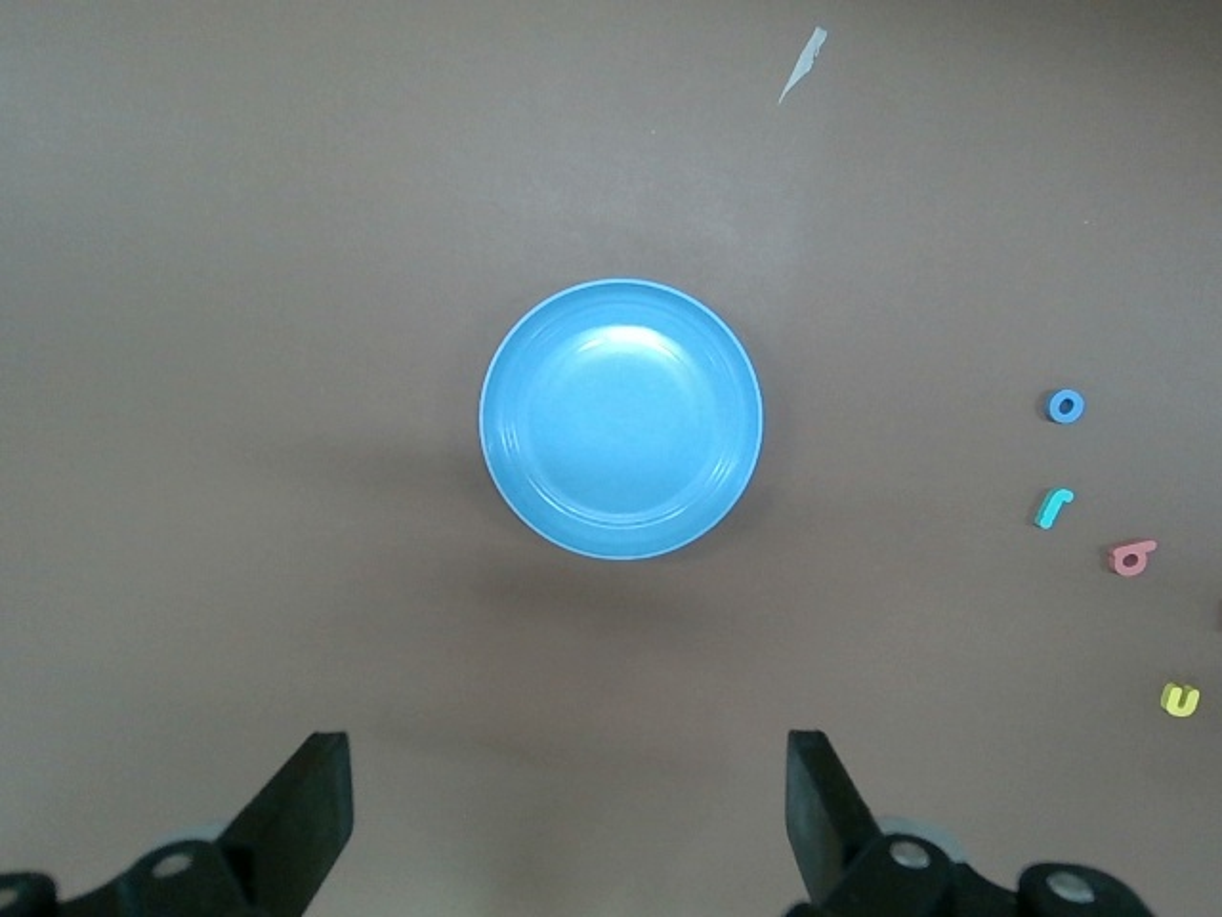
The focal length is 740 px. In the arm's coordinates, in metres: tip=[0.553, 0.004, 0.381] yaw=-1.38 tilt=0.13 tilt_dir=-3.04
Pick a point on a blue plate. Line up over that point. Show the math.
Blue plate: at (621, 423)
Going straight down, the gripper lands at: (608, 441)
Error right in the picture ≈ 0.010 m
Error up in the picture ≈ 0.012 m
Picture right, in the arm's axes = (cos(yaw), sin(yaw)) = (cos(-1.38), sin(-1.38)) = (0.190, -0.982)
Picture up, in the arm's axes = (-sin(yaw), cos(yaw)) = (0.982, 0.190)
Move = error right × picture right + error up × picture up = 0.010 × (0.190, -0.982) + 0.012 × (0.982, 0.190) = (0.014, -0.008) m
Goal = tip + move = (0.553, 0.004) + (0.014, -0.008) = (0.567, -0.004) m
Distance to move = √(0.014² + (-0.008)²) = 0.016 m
Lined up before the move (within 0.02 m)? 0.016 < 0.02, so yes
